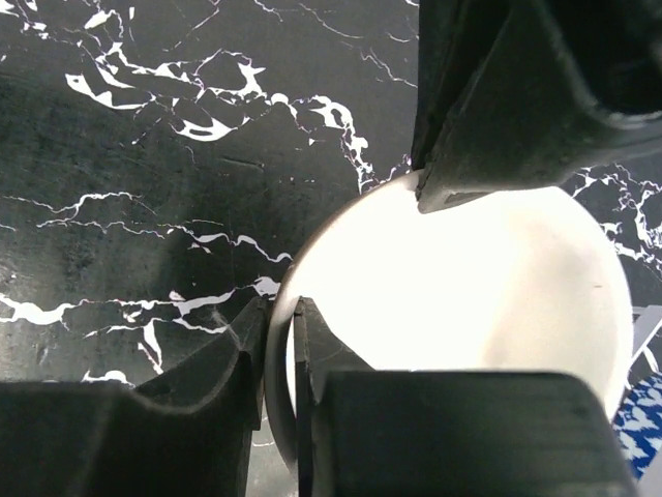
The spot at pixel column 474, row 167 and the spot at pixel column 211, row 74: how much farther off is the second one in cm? The depth of the spot at pixel column 211, row 74 minus the depth of the spot at pixel column 474, row 167 comes out to 14.5 centimetres.
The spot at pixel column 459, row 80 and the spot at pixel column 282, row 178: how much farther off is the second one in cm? The depth of the spot at pixel column 282, row 178 minus the depth of the spot at pixel column 459, row 80 comes out to 15.7 centimetres.
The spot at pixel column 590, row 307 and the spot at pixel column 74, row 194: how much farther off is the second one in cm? The depth of the spot at pixel column 74, row 194 minus the depth of the spot at pixel column 590, row 307 comes out to 4.8 centimetres.
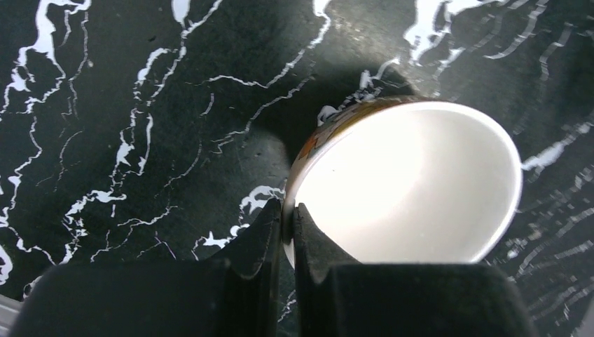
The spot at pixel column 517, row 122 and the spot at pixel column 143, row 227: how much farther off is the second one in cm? The depth of the spot at pixel column 143, row 227 minus the depth of the spot at pixel column 517, row 122 comes out to 3.1 centimetres.
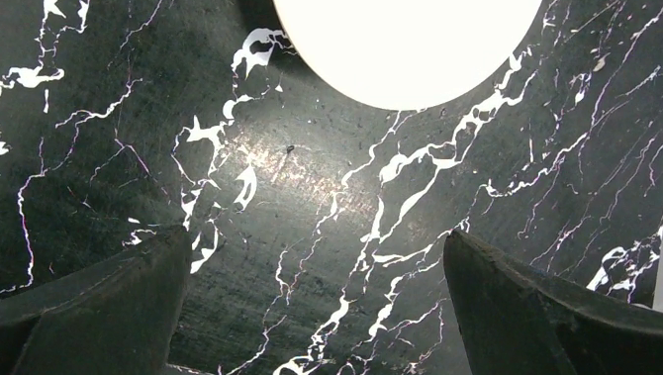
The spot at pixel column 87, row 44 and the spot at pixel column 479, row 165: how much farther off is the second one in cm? The depth of the spot at pixel column 479, row 165 minus the depth of the spot at pixel column 87, row 44 comes out to 8.2 centimetres.
